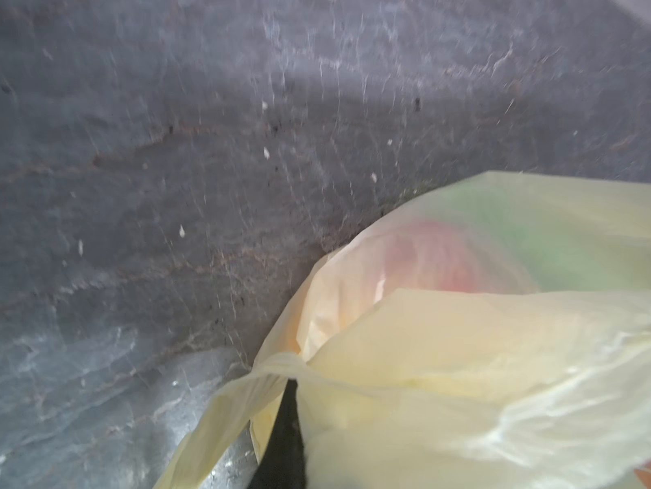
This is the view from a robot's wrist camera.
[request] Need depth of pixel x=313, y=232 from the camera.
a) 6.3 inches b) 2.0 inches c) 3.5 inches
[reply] a)
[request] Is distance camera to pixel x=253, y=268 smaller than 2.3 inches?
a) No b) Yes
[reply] a)
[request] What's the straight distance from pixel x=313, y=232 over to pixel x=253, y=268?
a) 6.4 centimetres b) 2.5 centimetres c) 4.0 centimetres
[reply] c)
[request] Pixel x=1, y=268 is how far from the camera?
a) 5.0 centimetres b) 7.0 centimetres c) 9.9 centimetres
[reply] c)
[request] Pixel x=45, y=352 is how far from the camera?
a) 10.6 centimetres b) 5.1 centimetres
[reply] a)
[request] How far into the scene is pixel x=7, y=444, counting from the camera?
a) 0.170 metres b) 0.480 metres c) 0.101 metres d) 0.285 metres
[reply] c)
